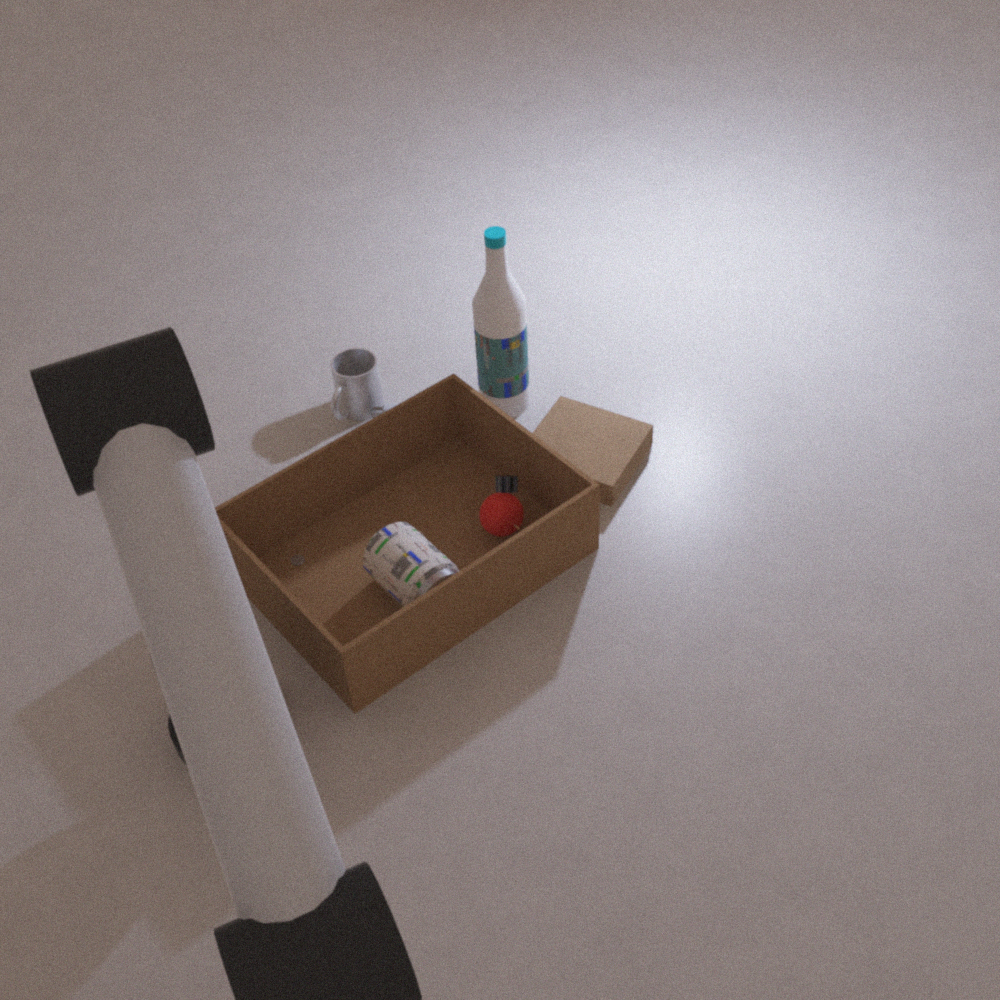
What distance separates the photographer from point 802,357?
1.934m

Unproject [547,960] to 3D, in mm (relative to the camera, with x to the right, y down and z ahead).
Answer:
(49, 472, 1286)

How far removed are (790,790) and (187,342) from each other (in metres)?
1.190

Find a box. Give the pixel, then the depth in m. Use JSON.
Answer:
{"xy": [597, 443], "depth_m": 1.761}

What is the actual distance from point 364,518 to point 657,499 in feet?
1.332

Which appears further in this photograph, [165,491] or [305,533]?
[305,533]

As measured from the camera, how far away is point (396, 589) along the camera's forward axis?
156.8cm

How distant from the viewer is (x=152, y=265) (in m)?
2.188

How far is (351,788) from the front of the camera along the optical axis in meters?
1.438

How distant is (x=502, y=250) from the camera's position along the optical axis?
1.686 m

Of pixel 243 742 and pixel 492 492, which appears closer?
pixel 243 742

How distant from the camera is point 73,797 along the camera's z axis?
1.447 m

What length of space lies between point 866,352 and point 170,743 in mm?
1174

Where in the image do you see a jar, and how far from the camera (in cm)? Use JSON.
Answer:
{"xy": [405, 562], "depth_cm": 156.5}

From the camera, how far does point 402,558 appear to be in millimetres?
1569

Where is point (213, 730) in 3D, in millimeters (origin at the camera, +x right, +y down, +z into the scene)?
(-201, 162, 880)

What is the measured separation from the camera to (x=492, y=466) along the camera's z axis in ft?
5.881

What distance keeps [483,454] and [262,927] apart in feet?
3.378
